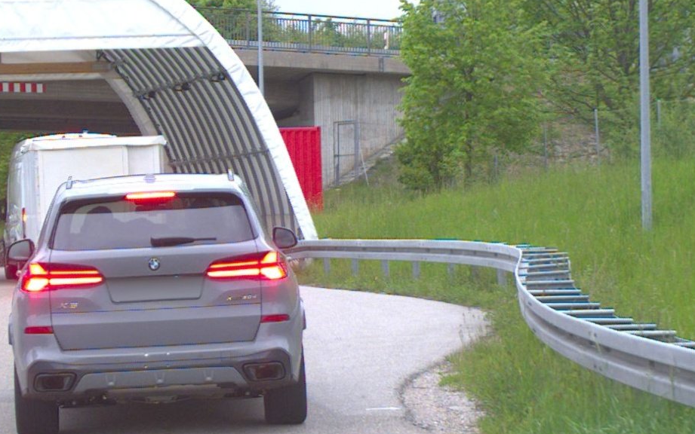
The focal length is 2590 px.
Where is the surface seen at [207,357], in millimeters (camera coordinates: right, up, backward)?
(-885, -881, -16314)

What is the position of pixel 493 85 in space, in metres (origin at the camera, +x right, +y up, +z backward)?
(3.40, 3.06, -60.56)

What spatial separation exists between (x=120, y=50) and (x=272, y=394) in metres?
33.4

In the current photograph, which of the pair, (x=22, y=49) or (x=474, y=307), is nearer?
(x=474, y=307)

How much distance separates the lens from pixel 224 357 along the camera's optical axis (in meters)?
16.3

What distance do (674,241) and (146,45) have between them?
18268mm

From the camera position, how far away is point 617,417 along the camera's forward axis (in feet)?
50.0

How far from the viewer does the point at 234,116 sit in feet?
178

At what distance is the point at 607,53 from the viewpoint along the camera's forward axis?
6739 cm

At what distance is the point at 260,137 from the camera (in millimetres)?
52919

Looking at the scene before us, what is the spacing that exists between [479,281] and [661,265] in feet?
8.97

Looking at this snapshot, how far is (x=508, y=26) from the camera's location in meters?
59.9

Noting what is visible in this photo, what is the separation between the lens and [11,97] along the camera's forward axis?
238 ft

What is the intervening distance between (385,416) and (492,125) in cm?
4132

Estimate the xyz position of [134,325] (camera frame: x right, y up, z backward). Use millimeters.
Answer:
(-1349, -682, -16339)

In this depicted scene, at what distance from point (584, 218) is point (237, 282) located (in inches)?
913

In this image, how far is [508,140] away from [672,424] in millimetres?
46262

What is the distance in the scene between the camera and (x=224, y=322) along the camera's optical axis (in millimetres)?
16341

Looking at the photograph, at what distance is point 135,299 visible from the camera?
1629cm
